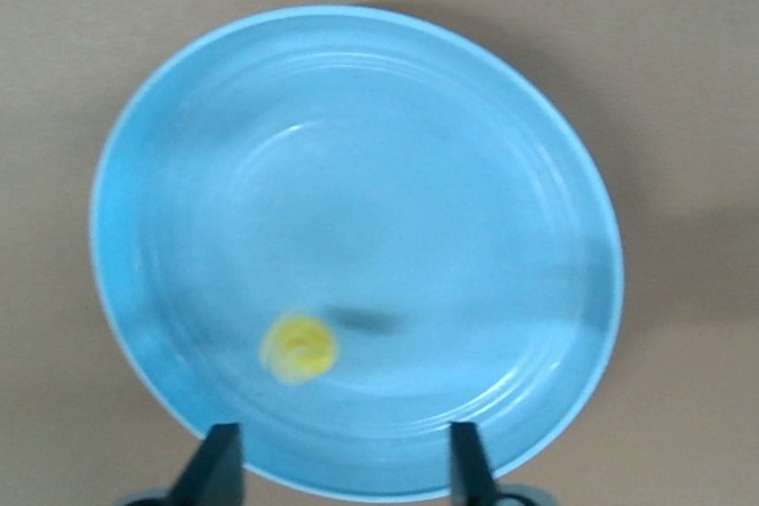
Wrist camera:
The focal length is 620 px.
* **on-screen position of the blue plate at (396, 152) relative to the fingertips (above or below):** above
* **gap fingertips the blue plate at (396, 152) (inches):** 4.2
